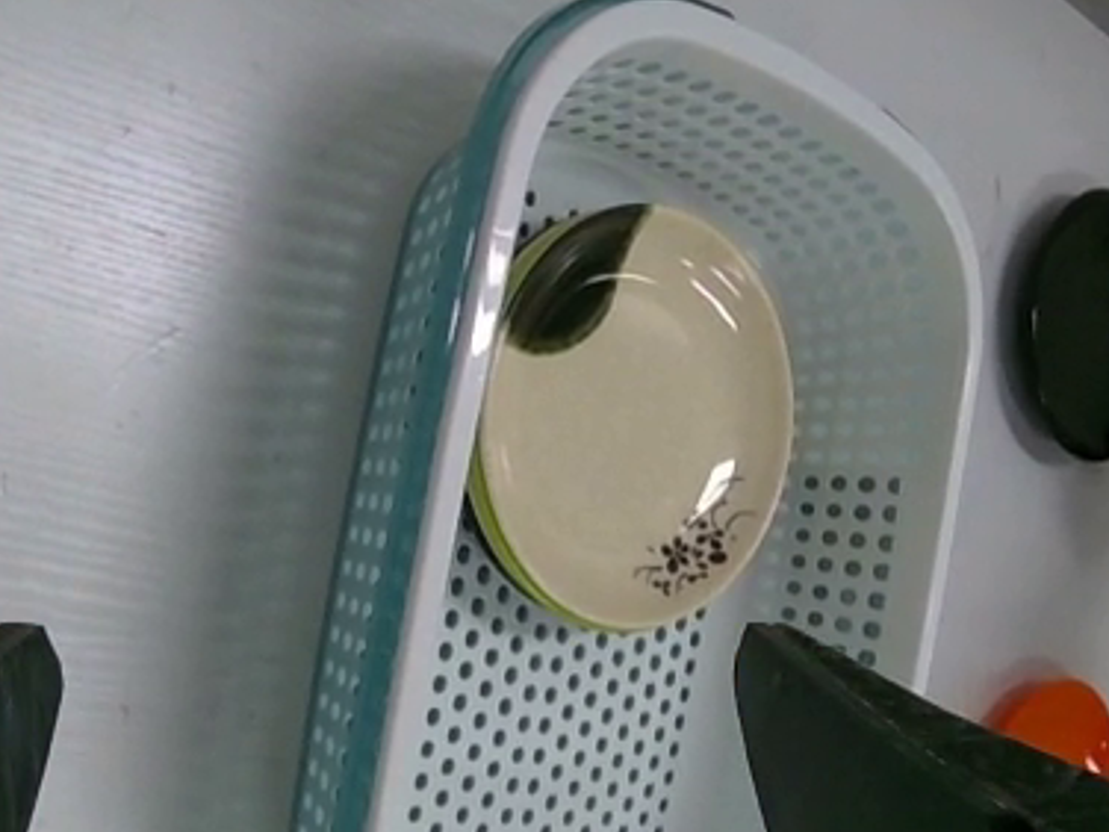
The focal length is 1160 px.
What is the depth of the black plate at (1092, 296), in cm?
64.3
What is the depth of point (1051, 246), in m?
0.612
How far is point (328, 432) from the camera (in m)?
0.388
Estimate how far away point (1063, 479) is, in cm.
65.7
